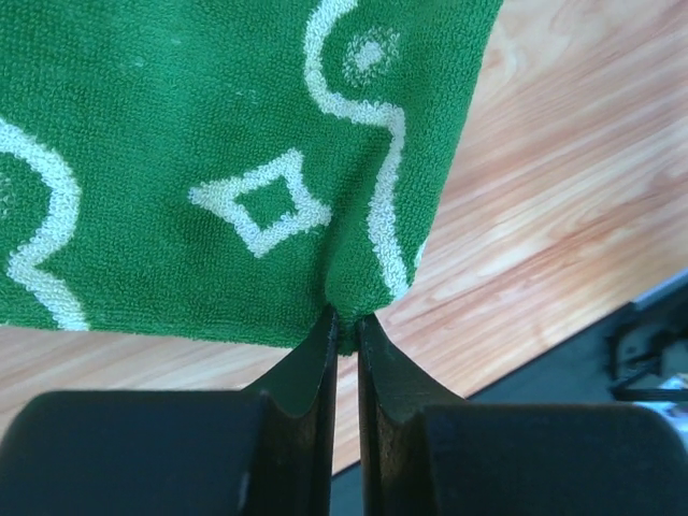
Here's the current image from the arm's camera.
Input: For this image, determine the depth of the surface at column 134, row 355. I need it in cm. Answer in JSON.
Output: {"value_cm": 16.1}
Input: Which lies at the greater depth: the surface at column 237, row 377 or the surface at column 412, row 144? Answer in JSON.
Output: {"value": "surface at column 237, row 377"}
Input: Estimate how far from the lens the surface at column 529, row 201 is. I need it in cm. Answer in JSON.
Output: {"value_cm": 21.0}
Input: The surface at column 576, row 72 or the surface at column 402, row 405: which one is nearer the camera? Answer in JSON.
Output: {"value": "surface at column 402, row 405"}
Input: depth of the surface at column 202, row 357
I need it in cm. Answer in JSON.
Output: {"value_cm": 17.2}
